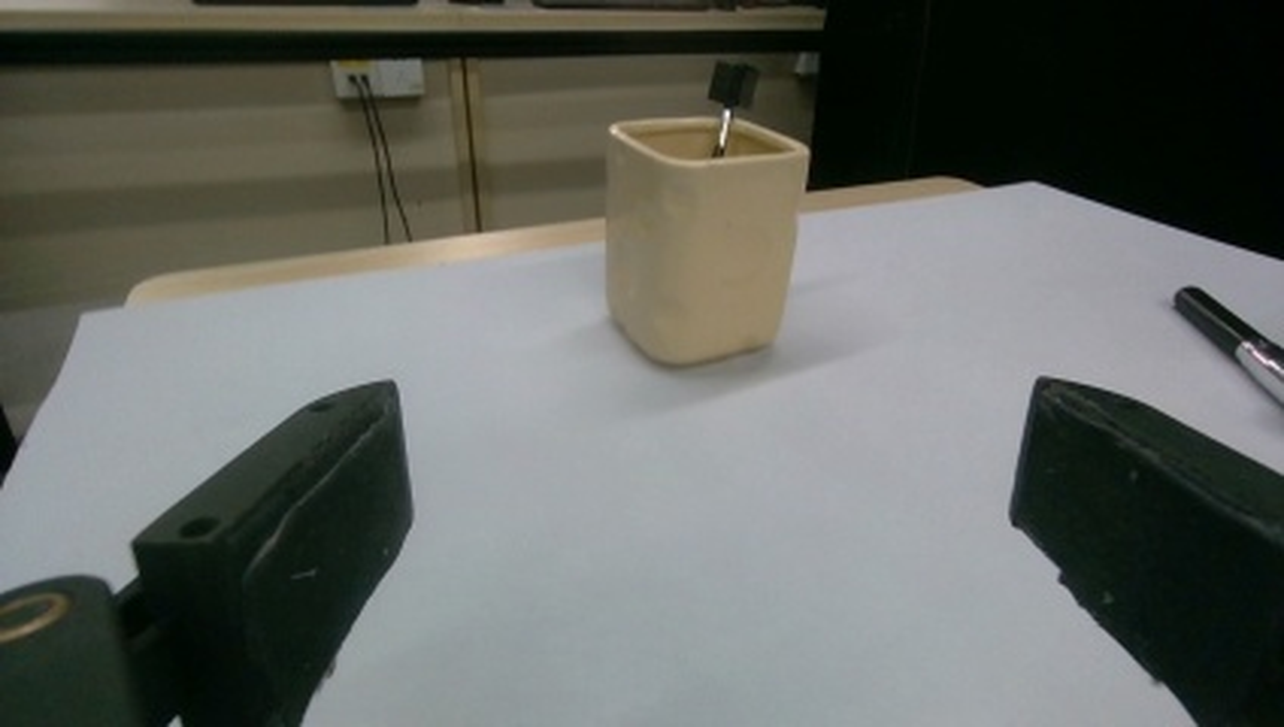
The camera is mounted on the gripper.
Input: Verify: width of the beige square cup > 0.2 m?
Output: no
